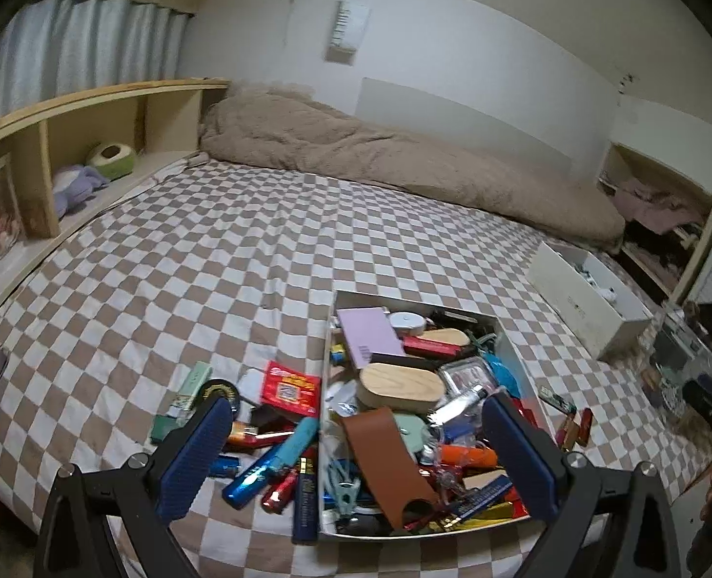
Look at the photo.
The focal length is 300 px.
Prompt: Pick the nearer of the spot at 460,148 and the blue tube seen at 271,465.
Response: the blue tube seen at 271,465

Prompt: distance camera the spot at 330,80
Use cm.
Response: around 108.4 centimetres

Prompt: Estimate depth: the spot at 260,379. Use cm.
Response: around 31.7 centimetres

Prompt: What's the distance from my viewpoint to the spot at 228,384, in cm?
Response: around 28.8 centimetres

